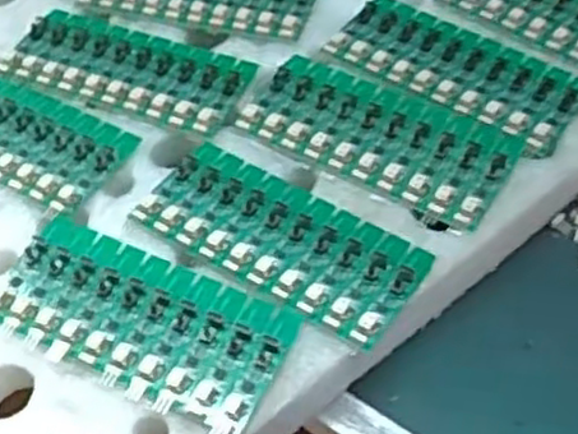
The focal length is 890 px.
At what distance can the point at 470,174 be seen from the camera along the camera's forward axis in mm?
442

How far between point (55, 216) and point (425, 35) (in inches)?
8.98

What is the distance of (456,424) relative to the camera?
15.66 inches

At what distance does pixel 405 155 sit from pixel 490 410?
0.439 ft

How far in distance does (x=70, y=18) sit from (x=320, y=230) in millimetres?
222

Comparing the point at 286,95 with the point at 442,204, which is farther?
the point at 286,95

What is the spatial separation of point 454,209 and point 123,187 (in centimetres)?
16.6

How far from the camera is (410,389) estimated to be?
0.410m

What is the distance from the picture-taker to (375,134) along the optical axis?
46.2cm

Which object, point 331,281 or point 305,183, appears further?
point 305,183

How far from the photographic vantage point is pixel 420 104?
1.551ft

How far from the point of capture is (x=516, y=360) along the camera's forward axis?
41.6 centimetres

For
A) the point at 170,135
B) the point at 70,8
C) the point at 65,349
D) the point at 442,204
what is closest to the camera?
the point at 65,349

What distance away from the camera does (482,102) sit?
0.473 metres

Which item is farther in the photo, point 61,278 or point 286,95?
point 286,95

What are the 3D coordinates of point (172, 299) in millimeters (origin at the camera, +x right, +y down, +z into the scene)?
(-53, 37, 402)

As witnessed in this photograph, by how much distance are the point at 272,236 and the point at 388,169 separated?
0.069m

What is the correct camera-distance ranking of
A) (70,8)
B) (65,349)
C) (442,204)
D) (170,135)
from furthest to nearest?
(70,8), (170,135), (442,204), (65,349)

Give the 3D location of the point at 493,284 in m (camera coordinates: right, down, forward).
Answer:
(0.102, 0.034, 0.446)

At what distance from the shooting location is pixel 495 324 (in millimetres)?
431

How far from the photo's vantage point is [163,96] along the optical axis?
19.16 inches

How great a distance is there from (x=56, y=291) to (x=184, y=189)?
0.082m

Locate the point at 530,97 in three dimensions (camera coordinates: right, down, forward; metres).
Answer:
(0.127, -0.062, 0.476)
